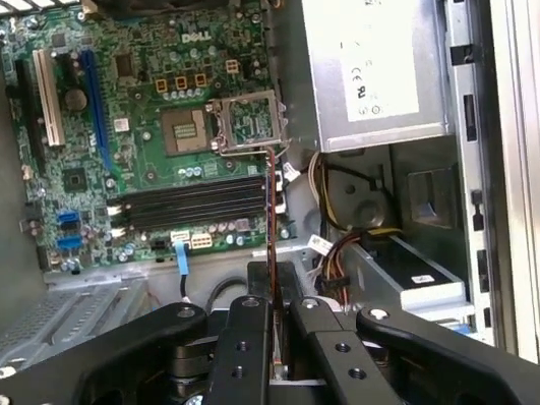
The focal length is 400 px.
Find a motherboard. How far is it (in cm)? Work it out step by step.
Location: (145, 117)
Endpoints: (18, 146), (281, 112)
Apparent size = sqrt((281 - 18)**2 + (146 - 112)**2) = 265 px
Real size ~ 24.8 cm
Depth = focal length * real size / apparent size = 400 * 24.8 / 265 = 37.4 cm
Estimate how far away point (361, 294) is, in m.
0.339
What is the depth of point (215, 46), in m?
0.371
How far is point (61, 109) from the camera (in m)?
0.371
